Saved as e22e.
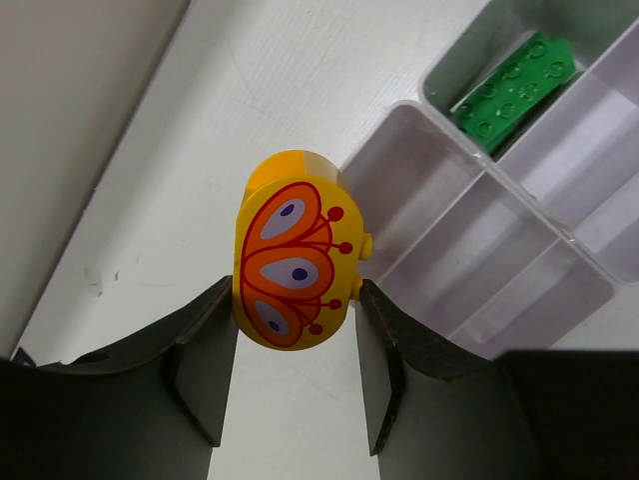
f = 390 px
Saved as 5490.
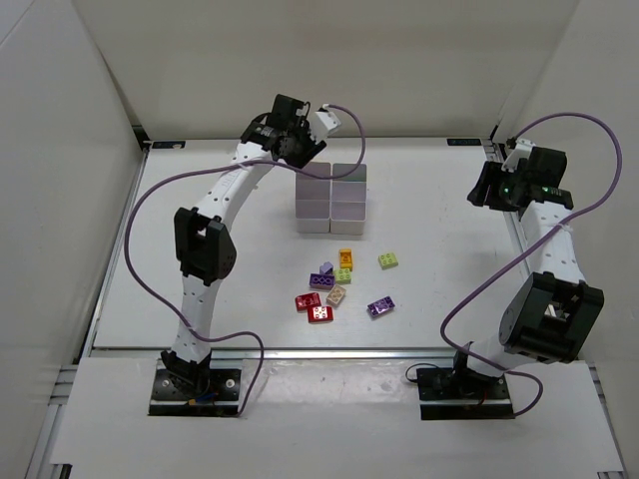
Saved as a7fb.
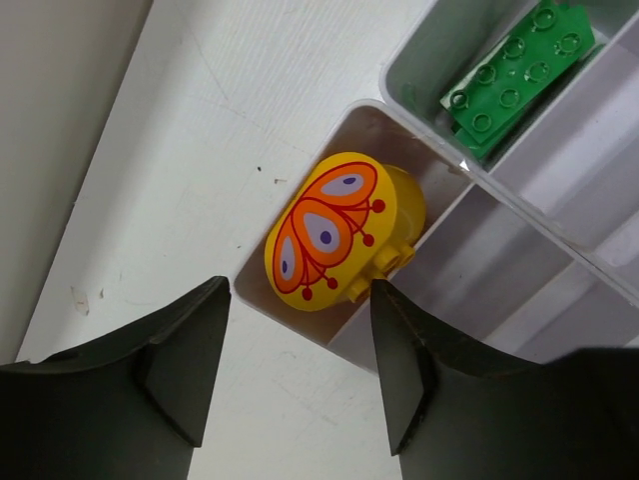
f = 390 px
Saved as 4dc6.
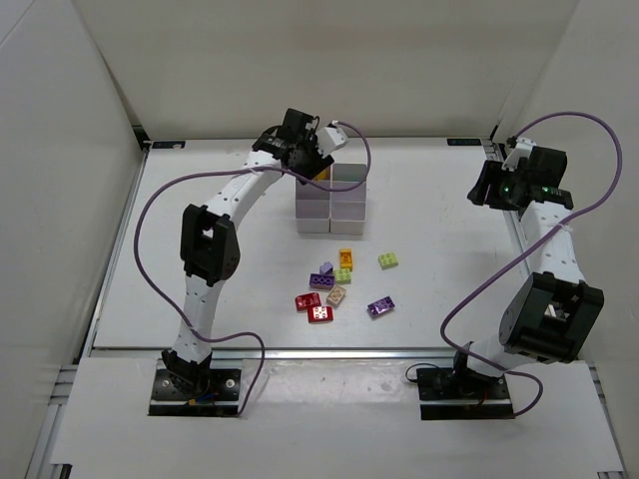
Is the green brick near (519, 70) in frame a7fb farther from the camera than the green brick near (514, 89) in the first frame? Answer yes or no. No
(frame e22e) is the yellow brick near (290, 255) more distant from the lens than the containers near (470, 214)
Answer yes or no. No
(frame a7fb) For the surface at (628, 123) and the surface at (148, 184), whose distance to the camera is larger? The surface at (148, 184)
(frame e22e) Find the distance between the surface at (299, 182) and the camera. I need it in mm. About 115 millimeters
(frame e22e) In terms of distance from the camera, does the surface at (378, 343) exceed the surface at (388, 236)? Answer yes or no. No
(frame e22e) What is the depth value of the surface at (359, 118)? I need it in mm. About 306 millimeters
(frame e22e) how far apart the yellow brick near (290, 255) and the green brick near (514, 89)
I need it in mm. About 193 millimeters
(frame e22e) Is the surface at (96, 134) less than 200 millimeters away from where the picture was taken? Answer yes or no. No
